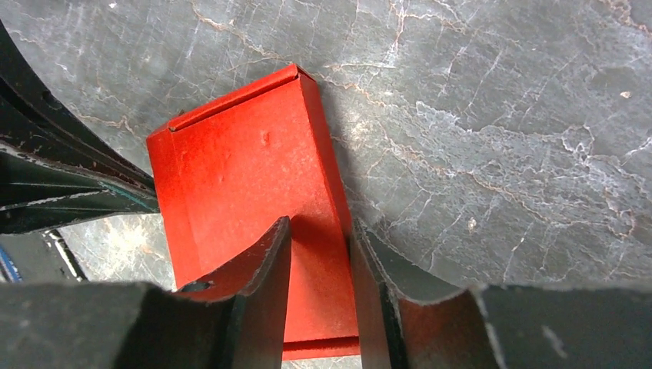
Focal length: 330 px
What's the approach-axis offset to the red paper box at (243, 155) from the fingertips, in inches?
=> About 1.3 inches
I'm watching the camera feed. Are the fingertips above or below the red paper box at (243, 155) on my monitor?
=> Below
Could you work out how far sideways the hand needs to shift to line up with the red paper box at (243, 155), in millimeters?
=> 38 millimeters to the left
